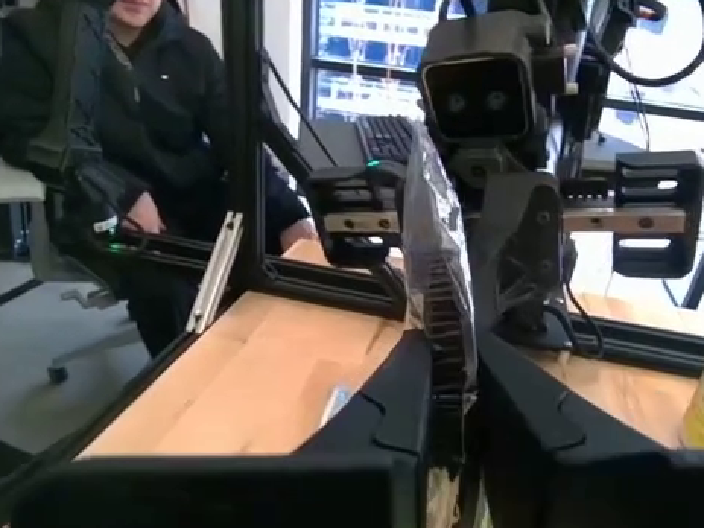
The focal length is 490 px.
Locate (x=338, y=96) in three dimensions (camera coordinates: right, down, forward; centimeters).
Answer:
(-8.3, -113.2, 338.5)

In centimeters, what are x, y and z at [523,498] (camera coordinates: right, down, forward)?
(2.3, 3.2, 6.5)

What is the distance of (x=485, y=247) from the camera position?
19.6 cm

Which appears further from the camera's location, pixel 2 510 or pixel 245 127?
pixel 245 127

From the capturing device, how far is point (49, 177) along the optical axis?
0.669 m

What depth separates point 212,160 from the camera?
1.492m

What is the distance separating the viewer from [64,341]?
189.0 cm

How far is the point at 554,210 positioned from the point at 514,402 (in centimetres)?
15.0

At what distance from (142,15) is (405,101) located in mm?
2206

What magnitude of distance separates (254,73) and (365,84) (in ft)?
9.578

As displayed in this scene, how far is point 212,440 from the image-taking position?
1.455 feet

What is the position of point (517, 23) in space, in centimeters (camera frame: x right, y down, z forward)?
(7.0, -10.2, 20.3)

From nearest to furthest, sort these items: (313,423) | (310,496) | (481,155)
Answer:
(310,496) → (481,155) → (313,423)

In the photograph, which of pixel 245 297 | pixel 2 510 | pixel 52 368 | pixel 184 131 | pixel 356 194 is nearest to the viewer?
pixel 356 194

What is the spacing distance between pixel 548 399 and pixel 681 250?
6.70 inches

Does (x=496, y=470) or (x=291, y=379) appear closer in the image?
(x=496, y=470)

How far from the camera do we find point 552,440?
0.058 metres

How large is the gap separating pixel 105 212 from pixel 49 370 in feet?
4.034

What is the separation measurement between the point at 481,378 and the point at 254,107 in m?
0.537

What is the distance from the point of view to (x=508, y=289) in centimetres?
20.9

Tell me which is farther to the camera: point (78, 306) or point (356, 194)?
point (78, 306)

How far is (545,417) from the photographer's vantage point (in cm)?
6.4

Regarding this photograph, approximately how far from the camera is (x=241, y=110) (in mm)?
573
